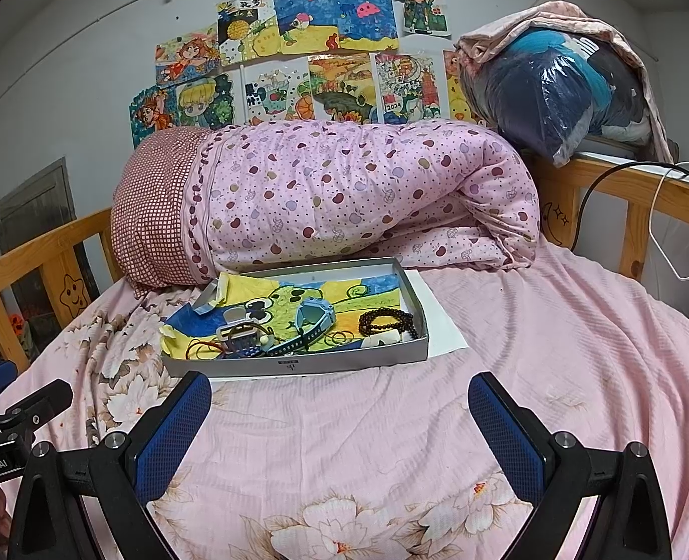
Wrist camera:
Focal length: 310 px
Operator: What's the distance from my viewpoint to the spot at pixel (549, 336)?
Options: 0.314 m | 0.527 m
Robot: 0.314 m
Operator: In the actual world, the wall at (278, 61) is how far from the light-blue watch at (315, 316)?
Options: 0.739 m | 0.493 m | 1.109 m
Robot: 1.109 m
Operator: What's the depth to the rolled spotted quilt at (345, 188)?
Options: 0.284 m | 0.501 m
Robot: 0.501 m
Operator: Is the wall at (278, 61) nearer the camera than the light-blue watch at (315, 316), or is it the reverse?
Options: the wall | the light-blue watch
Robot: the light-blue watch
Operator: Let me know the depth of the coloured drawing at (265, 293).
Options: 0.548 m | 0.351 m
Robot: 0.548 m
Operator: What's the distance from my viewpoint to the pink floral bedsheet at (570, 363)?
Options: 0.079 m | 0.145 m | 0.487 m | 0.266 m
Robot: 0.266 m
